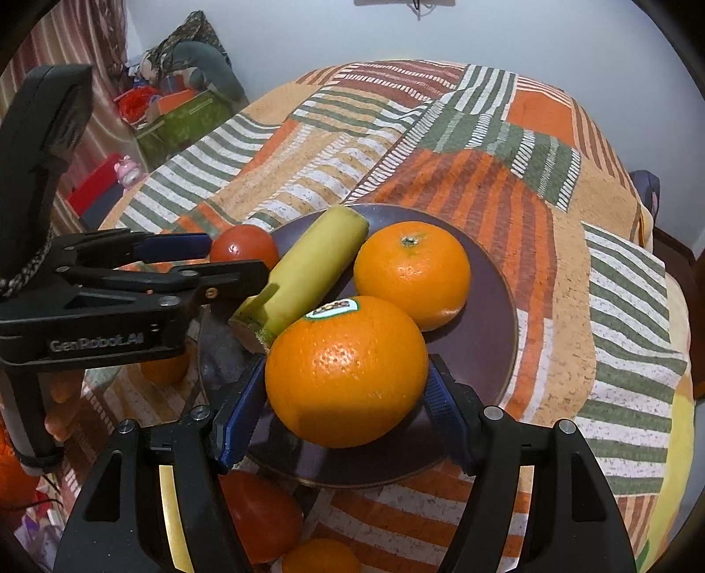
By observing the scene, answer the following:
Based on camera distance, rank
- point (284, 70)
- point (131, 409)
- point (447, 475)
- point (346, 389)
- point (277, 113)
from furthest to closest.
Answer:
point (284, 70) → point (277, 113) → point (131, 409) → point (447, 475) → point (346, 389)

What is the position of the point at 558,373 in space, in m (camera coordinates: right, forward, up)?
(0.119, 0.112, -0.045)

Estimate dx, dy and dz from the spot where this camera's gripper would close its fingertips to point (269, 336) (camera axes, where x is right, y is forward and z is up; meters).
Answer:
(-0.041, 0.010, 0.013)

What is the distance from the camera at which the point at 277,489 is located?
9.4cm

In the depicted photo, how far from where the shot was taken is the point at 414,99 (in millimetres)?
331

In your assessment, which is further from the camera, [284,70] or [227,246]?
[284,70]

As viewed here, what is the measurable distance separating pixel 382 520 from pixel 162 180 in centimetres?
41.5

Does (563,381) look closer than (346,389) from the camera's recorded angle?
No

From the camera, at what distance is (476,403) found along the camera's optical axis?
7.8 centimetres

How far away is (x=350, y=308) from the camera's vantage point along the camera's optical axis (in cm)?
9.8

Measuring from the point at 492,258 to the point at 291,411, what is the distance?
145 millimetres

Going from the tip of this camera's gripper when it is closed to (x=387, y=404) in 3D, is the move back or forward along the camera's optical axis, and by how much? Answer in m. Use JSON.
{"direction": "back", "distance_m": 0.045}

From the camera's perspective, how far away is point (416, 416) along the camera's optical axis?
11.8 cm

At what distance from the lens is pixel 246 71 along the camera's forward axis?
3.395 feet

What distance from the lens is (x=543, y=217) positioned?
18.6cm

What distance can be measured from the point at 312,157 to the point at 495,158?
0.680 feet

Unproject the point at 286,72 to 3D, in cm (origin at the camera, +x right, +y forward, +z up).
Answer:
(-29.0, 100.9, 110.1)

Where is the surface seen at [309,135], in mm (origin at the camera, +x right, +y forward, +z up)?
(-48, 325, 213)

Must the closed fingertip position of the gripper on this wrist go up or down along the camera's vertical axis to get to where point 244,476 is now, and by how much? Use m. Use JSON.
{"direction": "down", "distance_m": 0.045}

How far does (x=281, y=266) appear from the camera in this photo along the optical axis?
0.160 metres

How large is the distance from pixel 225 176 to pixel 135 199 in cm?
13.8

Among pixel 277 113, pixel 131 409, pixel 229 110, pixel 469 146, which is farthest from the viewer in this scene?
pixel 229 110

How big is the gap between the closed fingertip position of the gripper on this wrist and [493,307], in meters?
0.088

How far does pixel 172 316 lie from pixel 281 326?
0.248ft

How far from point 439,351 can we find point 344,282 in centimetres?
7.5

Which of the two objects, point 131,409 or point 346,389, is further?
point 131,409

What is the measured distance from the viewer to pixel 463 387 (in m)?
0.087
